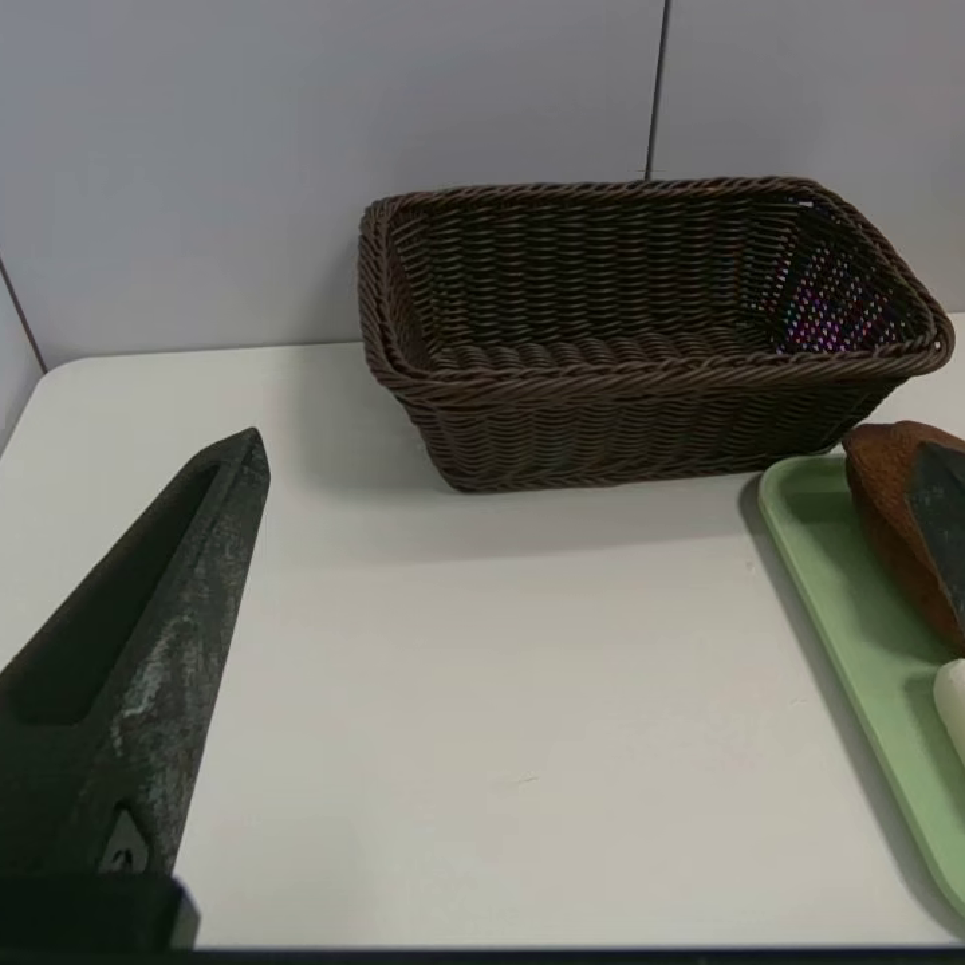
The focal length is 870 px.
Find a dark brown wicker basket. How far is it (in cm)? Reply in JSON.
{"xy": [654, 330], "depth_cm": 59.2}
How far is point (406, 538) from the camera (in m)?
0.459
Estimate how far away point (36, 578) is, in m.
0.437
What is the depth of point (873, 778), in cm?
35.8
